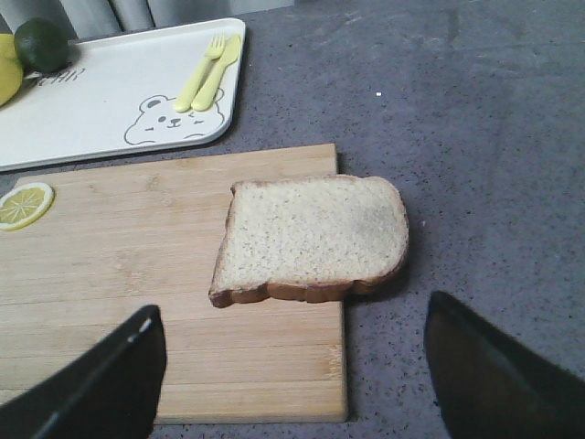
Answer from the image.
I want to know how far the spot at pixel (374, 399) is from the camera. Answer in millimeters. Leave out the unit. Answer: 274
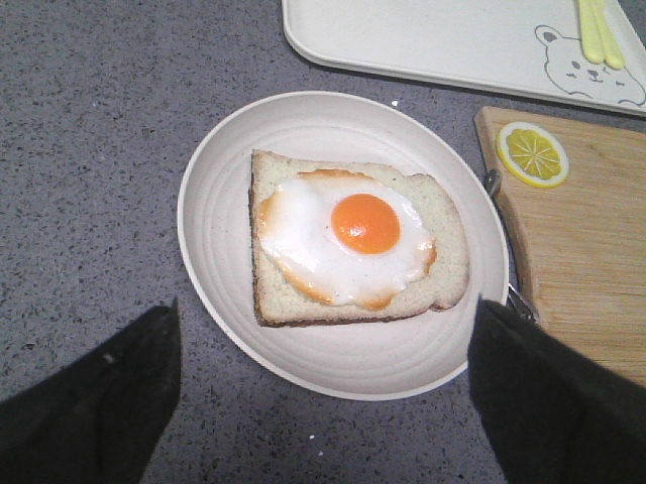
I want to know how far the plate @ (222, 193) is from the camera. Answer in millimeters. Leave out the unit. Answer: 294
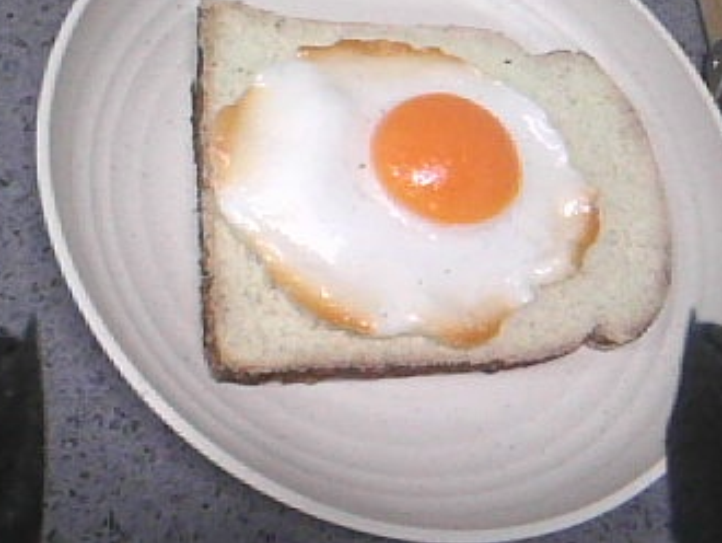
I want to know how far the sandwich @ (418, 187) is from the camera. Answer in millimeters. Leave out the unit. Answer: 280
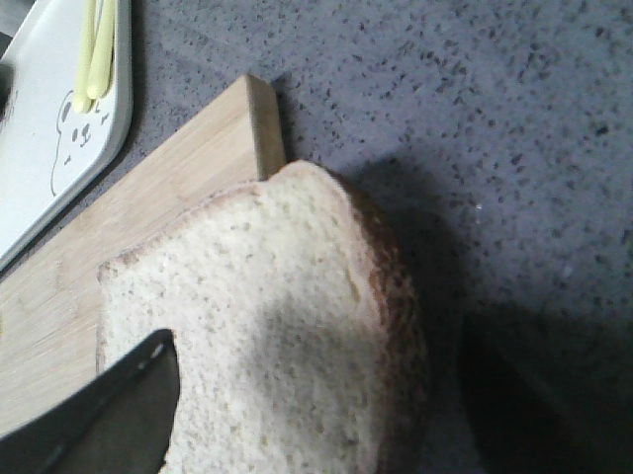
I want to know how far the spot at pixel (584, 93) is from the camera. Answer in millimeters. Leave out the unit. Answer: 124
